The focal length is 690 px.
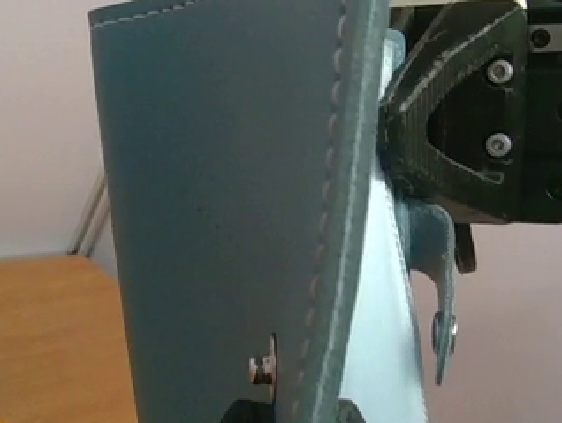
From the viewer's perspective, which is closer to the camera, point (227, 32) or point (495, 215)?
point (227, 32)

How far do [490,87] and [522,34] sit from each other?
1.7 cm

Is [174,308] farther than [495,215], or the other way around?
[495,215]

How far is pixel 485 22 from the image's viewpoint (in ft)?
0.601

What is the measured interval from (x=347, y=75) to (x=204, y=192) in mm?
46

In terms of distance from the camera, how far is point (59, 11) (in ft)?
2.681

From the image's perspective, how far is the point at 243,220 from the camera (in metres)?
0.114

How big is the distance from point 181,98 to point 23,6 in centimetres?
72.7

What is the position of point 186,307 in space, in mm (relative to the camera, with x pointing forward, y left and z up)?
(136, 18, -19)

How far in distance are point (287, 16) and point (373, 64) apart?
0.82 inches

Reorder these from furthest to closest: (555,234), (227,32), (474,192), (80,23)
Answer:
1. (80,23)
2. (555,234)
3. (474,192)
4. (227,32)

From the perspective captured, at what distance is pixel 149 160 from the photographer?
144 millimetres

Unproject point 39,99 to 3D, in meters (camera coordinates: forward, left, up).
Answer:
(0.859, 0.300, 0.139)

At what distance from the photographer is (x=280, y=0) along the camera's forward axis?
10.2 centimetres

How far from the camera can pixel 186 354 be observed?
5.40 inches

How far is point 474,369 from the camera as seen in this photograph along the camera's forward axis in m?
0.819

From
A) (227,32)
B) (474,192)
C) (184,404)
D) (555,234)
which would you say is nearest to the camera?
(227,32)

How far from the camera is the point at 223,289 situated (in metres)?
0.122

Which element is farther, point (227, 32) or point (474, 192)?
point (474, 192)

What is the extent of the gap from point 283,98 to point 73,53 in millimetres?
830

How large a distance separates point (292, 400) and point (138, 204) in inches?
3.05

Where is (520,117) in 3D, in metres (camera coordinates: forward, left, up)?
(0.200, -0.070, 0.027)

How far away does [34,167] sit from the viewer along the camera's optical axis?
90.5 centimetres
